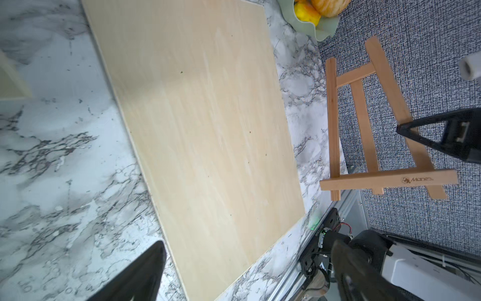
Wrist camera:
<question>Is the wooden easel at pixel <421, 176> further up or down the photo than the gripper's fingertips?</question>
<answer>up</answer>
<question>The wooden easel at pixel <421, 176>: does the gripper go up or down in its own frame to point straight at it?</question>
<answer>down</answer>
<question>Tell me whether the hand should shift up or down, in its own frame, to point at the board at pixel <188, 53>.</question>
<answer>up</answer>
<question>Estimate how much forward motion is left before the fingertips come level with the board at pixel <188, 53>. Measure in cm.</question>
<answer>22.3 cm</answer>
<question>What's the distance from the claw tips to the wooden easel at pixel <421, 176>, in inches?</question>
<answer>11.7 in</answer>
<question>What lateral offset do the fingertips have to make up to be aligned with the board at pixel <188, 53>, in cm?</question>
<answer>8.6 cm to the left</answer>
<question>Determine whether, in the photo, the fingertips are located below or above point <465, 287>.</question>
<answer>above</answer>
